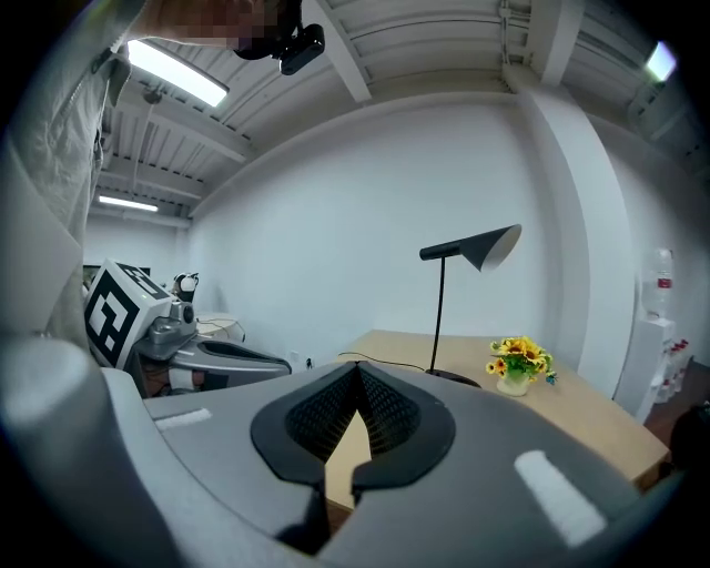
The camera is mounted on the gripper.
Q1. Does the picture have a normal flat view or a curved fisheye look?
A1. A curved fisheye look.

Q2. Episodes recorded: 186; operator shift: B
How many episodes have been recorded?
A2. 186 episodes

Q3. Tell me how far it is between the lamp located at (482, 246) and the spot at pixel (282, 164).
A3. approx. 189.0 cm

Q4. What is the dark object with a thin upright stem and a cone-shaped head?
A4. It is a desk lamp.

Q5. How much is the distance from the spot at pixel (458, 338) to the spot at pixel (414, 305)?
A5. approx. 32.9 cm

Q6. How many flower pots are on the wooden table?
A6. There is one flower pot on the table.

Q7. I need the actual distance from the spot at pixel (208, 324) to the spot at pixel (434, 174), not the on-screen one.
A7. approx. 199.7 cm

